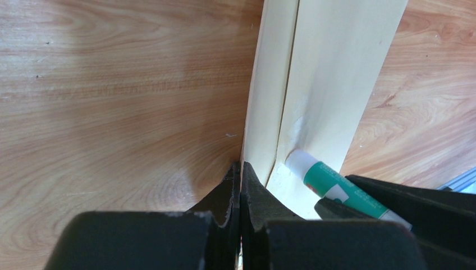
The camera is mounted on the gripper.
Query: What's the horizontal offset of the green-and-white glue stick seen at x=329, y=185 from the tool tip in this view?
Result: Right 5.4 centimeters
